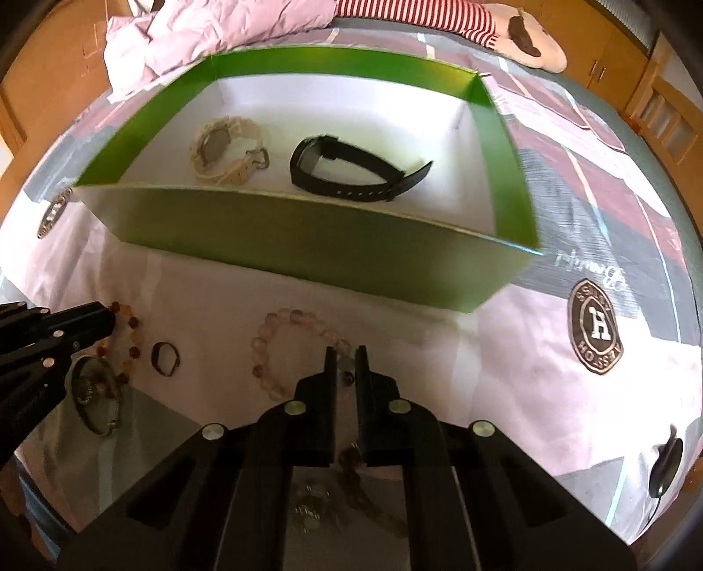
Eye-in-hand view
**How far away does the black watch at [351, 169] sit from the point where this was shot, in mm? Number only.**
194

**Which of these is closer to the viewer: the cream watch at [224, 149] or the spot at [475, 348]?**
spot at [475, 348]

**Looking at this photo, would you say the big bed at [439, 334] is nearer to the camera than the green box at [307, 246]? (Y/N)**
N

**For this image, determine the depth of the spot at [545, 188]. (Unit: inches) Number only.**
7.6

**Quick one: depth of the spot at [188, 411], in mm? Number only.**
121

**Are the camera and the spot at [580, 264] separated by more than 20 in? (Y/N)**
N

